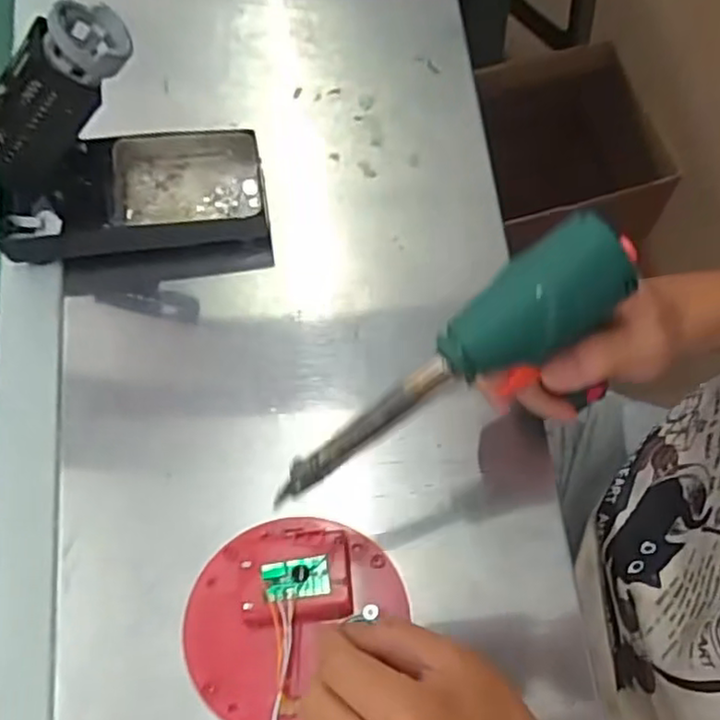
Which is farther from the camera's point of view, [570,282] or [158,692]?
[158,692]

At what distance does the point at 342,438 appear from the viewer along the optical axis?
29.3cm

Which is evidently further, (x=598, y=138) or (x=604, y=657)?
(x=598, y=138)

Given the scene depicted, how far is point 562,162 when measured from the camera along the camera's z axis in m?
1.153

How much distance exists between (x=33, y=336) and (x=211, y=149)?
6.84 inches

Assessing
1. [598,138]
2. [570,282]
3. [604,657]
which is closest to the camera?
[570,282]

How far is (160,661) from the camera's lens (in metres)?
0.357

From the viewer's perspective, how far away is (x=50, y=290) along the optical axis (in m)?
0.476

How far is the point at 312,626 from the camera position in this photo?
352 millimetres

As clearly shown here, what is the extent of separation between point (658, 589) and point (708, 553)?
4.1 centimetres

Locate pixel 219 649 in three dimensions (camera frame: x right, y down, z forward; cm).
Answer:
(-7.7, 16.2, 34.6)

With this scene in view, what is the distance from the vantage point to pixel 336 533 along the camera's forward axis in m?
0.364

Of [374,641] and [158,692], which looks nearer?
[374,641]

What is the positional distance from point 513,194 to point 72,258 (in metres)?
0.848

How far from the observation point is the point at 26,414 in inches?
17.21

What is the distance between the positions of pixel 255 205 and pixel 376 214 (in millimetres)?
81

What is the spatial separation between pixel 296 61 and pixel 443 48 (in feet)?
0.373

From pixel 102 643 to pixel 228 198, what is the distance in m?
0.296

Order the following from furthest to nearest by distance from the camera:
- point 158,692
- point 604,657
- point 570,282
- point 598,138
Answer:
1. point 598,138
2. point 604,657
3. point 158,692
4. point 570,282

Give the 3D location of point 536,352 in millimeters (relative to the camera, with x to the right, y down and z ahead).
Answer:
(80, 0, 294)

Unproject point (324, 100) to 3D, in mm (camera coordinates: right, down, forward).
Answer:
(-21, -182, 550)

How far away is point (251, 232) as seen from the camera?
473mm

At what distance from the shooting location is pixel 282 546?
35.8 centimetres
